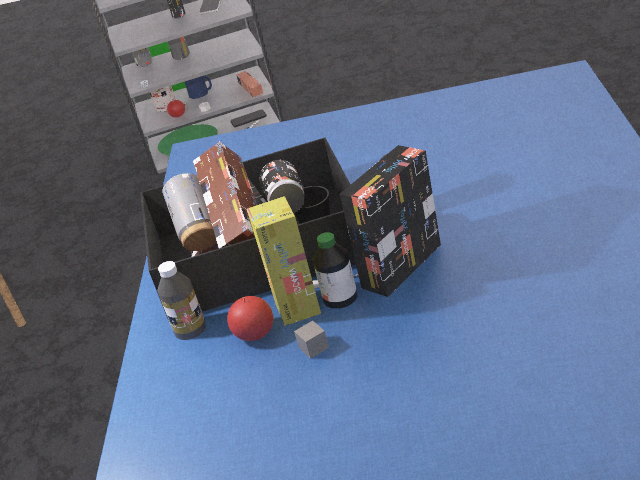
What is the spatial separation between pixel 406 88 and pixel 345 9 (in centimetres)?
107.3

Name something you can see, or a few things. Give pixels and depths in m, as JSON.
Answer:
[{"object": "jar", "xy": [189, 212], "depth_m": 1.662}]

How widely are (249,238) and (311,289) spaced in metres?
0.162

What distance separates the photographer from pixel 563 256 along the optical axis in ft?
5.159

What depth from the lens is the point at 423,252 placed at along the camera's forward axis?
163.5 centimetres

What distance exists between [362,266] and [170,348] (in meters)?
0.372

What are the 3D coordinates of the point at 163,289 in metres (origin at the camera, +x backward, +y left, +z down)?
(-1.550, 0.272, 0.086)

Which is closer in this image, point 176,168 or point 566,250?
point 566,250

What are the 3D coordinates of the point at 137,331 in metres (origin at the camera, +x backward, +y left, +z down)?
(-1.652, 0.338, 0.169)

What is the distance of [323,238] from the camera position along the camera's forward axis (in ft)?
5.034

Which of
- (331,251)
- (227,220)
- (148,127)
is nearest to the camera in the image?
(331,251)

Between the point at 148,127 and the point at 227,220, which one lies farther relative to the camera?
the point at 148,127

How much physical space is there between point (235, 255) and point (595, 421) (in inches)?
27.01

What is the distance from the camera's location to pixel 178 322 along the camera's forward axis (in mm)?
1579

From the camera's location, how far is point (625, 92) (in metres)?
3.246

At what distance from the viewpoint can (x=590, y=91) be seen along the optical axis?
2.041m

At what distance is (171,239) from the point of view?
1.887 m

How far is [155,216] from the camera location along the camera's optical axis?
1871 millimetres
